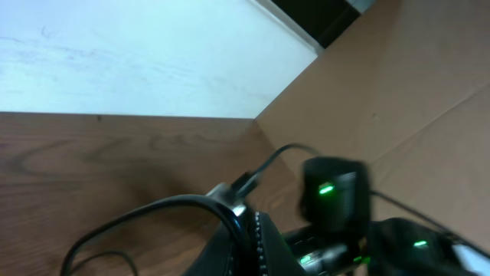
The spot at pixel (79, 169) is 0.0 cm above the work surface.
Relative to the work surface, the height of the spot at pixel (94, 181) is 0.0 cm.
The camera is 40.4 cm above the work surface.
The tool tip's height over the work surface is 34.1 cm.
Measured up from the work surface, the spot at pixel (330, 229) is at 29.8 cm.
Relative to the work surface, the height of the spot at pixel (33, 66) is 9.9 cm.
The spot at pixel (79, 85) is 7.4 cm above the work surface.
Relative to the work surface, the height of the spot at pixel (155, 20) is 23.8 cm.
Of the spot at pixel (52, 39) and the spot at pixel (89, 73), the spot at pixel (52, 39) is higher.
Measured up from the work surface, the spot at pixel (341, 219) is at 31.2 cm.
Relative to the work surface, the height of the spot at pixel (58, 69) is 9.9 cm.
